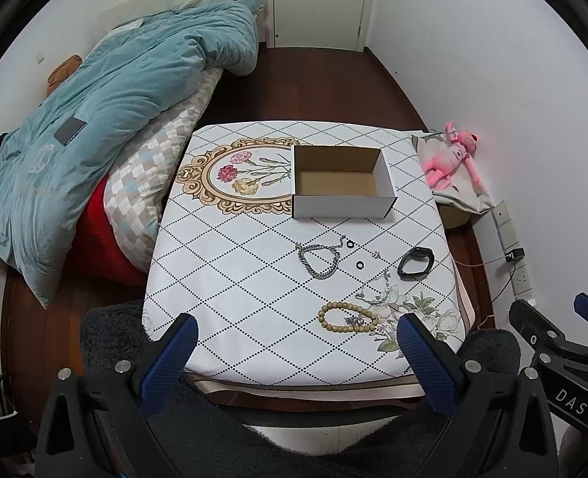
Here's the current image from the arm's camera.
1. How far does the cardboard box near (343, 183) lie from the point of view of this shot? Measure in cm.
47
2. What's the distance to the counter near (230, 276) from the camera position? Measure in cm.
39
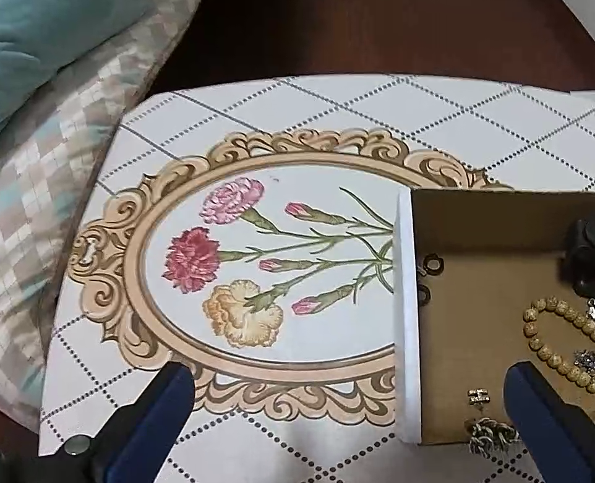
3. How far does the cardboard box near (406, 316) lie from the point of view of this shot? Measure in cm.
15
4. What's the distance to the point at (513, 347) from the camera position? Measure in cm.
20
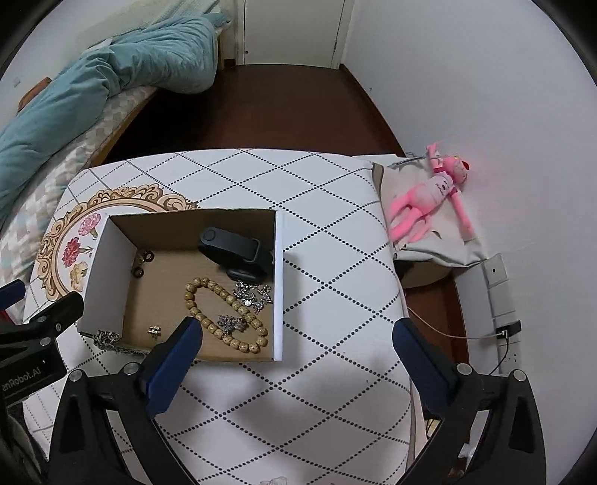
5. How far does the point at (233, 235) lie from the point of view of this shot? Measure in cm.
19
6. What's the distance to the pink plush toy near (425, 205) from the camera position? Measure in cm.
62
